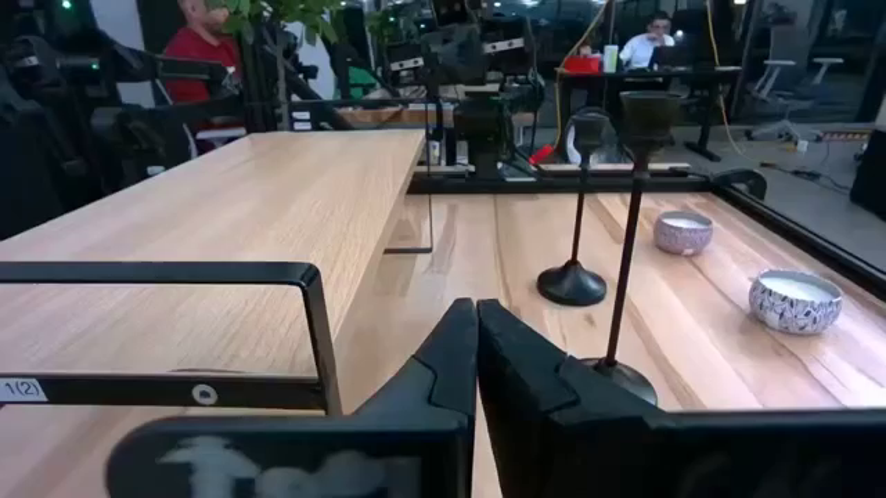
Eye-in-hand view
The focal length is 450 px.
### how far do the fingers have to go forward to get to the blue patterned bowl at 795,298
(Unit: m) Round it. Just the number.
0.23

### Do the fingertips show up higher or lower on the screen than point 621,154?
lower

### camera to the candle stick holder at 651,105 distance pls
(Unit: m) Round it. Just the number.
0.23

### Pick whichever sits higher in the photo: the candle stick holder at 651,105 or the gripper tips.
the candle stick holder at 651,105

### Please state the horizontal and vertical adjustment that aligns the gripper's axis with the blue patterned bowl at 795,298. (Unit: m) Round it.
0.28 right and 0.11 down

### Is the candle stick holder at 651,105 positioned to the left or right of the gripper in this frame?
right

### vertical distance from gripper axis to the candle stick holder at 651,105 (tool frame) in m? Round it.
0.04 up

